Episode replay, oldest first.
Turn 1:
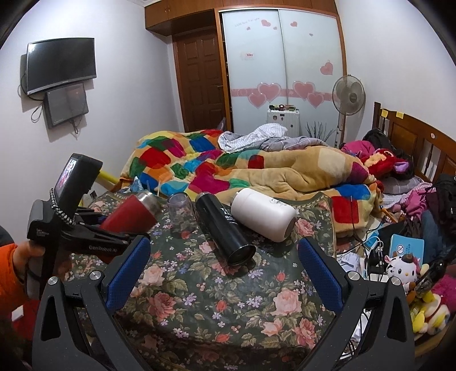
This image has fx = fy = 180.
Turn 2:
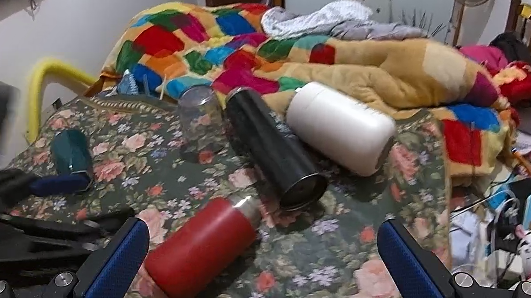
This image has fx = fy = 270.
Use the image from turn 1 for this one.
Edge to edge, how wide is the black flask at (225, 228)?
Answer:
Maybe 0.062 metres.
